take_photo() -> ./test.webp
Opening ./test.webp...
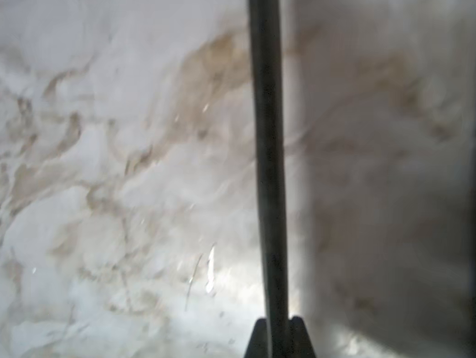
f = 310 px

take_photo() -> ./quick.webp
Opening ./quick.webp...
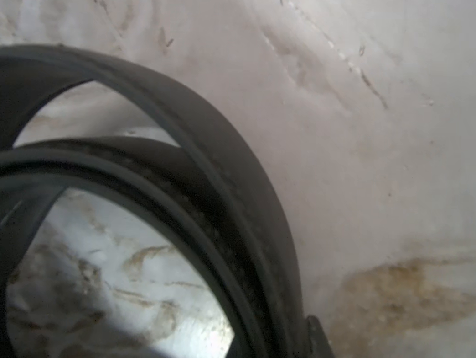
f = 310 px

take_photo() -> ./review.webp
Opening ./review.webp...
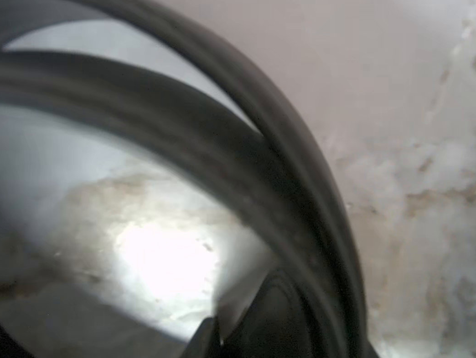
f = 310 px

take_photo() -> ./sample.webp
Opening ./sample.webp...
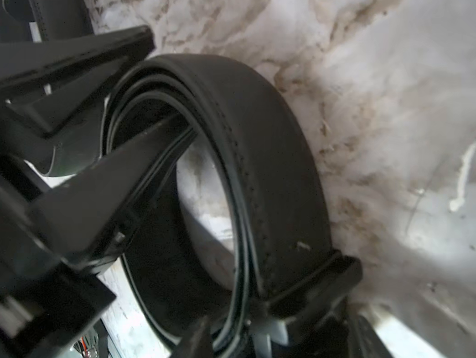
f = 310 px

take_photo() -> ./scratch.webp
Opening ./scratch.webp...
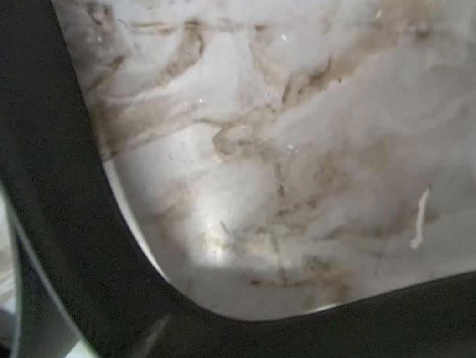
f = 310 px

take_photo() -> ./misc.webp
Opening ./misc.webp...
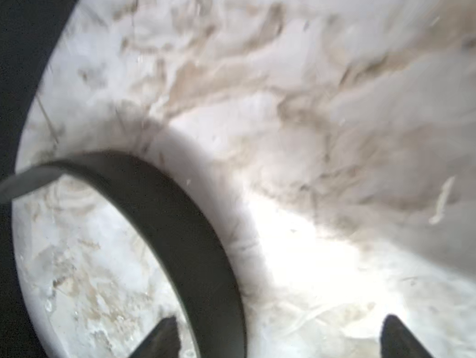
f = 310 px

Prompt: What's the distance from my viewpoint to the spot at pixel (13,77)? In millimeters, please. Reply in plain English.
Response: The spot at pixel (13,77) has a depth from the camera of 188 mm.

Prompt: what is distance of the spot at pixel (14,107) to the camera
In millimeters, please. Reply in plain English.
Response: The spot at pixel (14,107) has a depth from the camera of 197 mm.

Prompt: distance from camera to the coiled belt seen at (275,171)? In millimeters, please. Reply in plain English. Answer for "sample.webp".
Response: From the look of it, the coiled belt seen at (275,171) is 97 mm from the camera.

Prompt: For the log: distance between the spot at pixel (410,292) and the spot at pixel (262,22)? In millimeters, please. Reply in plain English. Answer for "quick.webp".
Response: Straight-line distance, the spot at pixel (410,292) to the spot at pixel (262,22): 93 mm.

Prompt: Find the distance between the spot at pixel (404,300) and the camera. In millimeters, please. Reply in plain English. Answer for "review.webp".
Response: The camera is separated from the spot at pixel (404,300) by 88 mm.

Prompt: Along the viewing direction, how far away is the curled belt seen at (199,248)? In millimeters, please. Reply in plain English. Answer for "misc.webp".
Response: Seen from the camera, the curled belt seen at (199,248) lies at a depth of 143 mm.

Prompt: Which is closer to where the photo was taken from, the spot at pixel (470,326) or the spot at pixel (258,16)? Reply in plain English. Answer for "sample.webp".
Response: Between the spot at pixel (470,326) and the spot at pixel (258,16), the lens is nearest to the spot at pixel (470,326).

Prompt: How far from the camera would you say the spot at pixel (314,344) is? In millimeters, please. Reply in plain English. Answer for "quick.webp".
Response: From where the picture was taken, the spot at pixel (314,344) is about 71 mm away.

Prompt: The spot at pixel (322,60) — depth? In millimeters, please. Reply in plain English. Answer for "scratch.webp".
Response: The distance between the camera and the spot at pixel (322,60) comes out to 88 mm.

